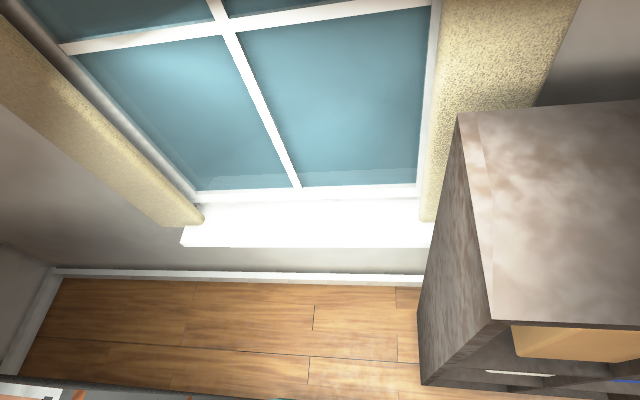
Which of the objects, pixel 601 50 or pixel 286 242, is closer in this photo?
pixel 601 50

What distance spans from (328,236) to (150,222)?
3.160ft

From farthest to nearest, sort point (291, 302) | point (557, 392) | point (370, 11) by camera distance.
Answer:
point (291, 302)
point (557, 392)
point (370, 11)

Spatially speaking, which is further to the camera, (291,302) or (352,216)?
(291,302)

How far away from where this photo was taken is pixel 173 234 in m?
1.791

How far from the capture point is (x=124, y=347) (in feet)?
7.006

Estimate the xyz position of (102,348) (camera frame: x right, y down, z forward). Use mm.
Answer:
(-1389, 948, 2160)

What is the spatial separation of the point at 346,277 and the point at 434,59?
147.3 centimetres

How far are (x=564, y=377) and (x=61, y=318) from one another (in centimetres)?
285.9

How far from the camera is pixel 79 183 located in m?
1.403

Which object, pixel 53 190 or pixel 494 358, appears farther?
pixel 53 190

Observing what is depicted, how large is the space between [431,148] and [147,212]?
110.5cm

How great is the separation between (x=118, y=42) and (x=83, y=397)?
2.563 ft

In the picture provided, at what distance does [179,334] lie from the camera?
211.0 cm

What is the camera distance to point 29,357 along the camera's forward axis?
2.226 m

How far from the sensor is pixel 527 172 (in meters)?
0.525

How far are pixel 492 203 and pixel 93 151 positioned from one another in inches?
42.68

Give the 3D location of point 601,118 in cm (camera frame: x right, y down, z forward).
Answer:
(45.7, -13.2, 54.9)

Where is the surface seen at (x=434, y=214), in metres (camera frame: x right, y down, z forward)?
(0.398, 0.050, 1.176)

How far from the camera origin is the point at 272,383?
1864mm

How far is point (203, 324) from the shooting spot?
6.935 ft

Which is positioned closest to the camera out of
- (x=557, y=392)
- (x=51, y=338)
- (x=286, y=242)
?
(x=286, y=242)

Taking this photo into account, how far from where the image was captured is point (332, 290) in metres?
2.068
